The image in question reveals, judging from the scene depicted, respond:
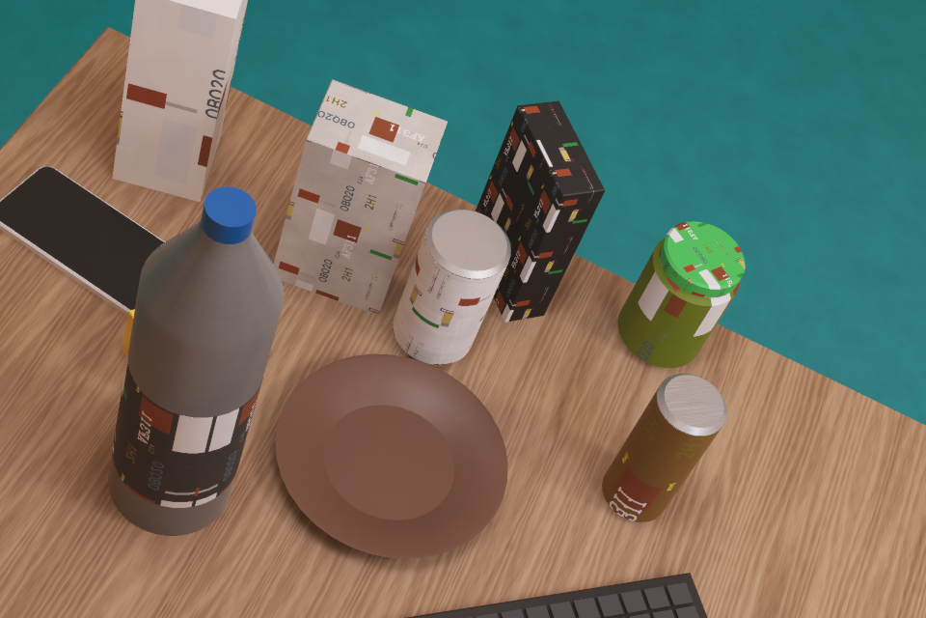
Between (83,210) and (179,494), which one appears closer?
(179,494)

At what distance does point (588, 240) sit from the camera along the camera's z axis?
2510 mm

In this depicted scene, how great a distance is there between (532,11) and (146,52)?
64.55 inches

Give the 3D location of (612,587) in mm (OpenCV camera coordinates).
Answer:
(109, 204, 1208)

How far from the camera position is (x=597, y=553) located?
4.066ft

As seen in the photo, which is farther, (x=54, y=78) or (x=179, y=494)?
(x=54, y=78)

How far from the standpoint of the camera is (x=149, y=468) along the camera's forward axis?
1095mm

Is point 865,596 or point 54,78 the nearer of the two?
point 865,596

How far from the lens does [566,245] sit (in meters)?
1.284

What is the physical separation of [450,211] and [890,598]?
45.5 cm

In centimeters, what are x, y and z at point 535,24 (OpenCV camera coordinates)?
(12.2, -47.8, 277.3)

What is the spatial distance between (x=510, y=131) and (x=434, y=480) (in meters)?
0.277

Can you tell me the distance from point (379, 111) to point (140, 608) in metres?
0.397

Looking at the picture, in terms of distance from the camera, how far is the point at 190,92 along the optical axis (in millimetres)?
1247

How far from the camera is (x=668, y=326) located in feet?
4.313

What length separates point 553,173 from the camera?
123.5cm

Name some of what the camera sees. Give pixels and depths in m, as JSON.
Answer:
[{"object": "phone", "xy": [79, 235], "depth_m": 1.284}, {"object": "plate", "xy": [392, 456], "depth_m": 1.240}]

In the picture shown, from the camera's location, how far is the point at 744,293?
2.527 metres
